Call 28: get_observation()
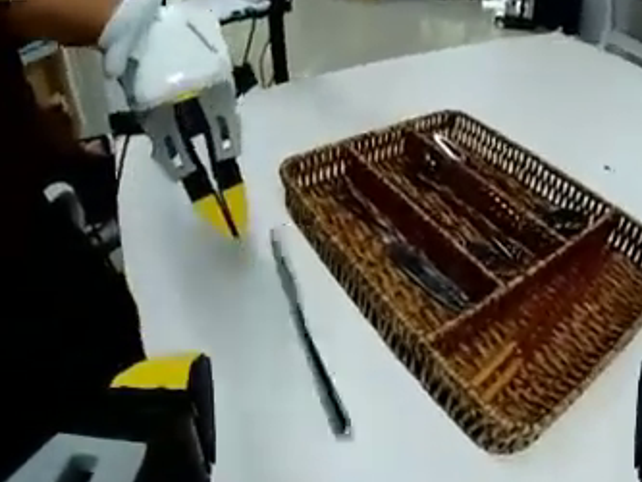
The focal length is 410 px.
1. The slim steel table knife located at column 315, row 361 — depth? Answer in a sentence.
From the viewpoint of this photo, the slim steel table knife located at column 315, row 361 is 31.6 centimeters away.
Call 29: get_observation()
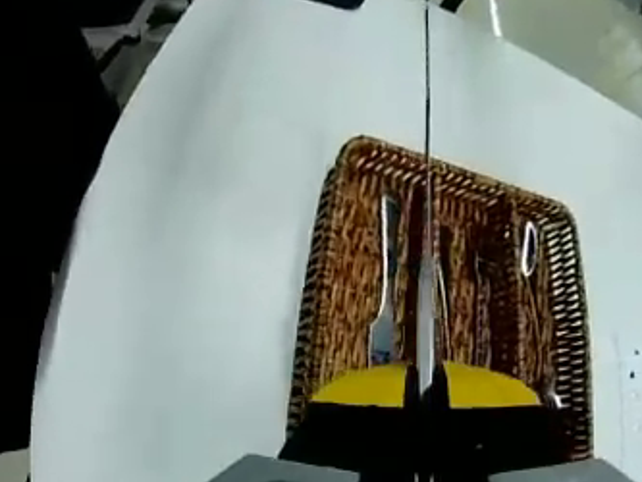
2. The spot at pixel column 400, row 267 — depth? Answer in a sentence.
The camera is separated from the spot at pixel column 400, row 267 by 34.1 centimeters.
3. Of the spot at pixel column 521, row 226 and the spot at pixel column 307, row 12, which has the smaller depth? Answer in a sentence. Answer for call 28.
The spot at pixel column 521, row 226 and the spot at pixel column 307, row 12 differ in depth, and the closer of them is the spot at pixel column 521, row 226.
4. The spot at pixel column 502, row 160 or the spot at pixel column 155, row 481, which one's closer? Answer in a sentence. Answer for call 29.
Depth-wise, of the spot at pixel column 155, row 481 and the spot at pixel column 502, row 160, the nearer is the spot at pixel column 155, row 481.
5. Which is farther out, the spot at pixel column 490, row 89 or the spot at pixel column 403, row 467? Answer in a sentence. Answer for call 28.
Seen from the camera, of the spot at pixel column 490, row 89 and the spot at pixel column 403, row 467 the further one is the spot at pixel column 490, row 89.
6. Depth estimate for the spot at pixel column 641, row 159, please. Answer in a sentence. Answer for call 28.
The distance from the camera to the spot at pixel column 641, row 159 comes out to 45.7 centimeters.
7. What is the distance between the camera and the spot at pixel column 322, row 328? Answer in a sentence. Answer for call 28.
The distance from the camera to the spot at pixel column 322, row 328 comes out to 33.9 centimeters.
